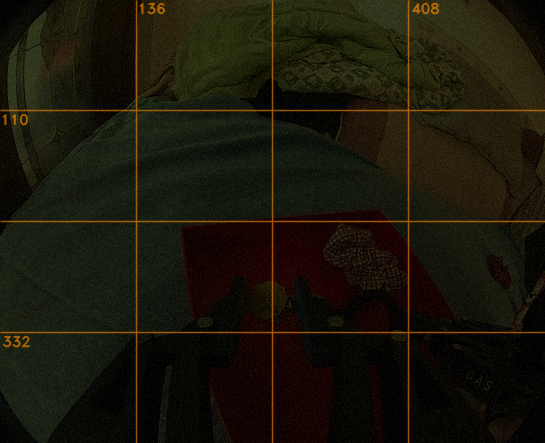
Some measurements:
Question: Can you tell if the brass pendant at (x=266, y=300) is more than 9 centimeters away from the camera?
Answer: yes

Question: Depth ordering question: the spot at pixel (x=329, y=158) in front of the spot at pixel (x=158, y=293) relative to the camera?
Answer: no

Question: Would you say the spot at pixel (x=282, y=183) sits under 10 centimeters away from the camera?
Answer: no

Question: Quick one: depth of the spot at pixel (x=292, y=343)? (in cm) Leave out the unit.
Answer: 14.5

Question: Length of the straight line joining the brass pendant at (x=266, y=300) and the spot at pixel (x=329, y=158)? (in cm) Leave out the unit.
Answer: 35.3

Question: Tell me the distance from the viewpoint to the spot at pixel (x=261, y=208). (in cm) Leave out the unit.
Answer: 25.4

